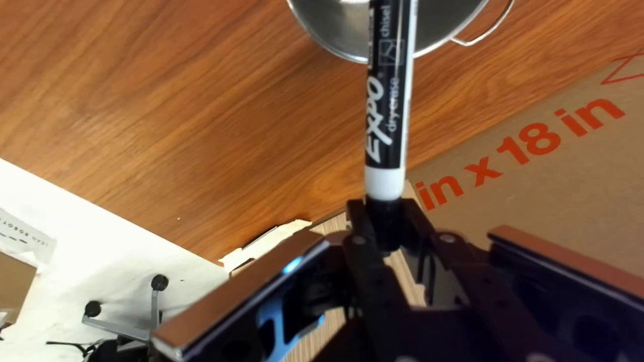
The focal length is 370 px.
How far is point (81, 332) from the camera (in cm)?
192.5
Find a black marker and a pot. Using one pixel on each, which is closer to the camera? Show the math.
Black marker: pixel (387, 105), depth ≈ 13.4 cm
Pot: pixel (337, 29), depth ≈ 18.2 cm
Comparison: 13.4 < 18.2
Answer: black marker
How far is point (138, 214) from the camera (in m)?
0.32
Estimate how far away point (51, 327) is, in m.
1.83
